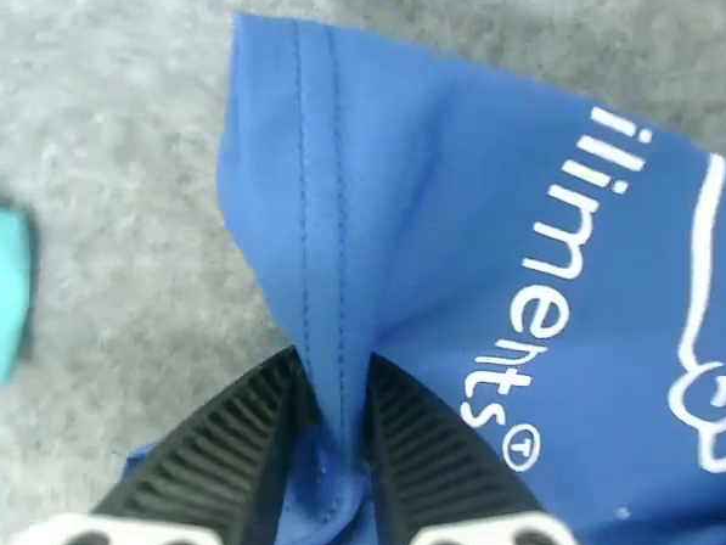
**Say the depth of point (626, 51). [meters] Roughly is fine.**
About 0.14 meters.

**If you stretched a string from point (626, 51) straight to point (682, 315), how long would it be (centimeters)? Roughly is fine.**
About 7 centimeters, straight-line.

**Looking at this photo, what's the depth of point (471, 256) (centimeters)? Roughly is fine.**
Looks like 14 centimeters.

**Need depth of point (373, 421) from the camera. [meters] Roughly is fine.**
I'd say 0.11 meters.

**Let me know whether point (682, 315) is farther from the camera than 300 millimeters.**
Nope

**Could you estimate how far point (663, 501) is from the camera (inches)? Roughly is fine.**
Somewhere near 6 inches.

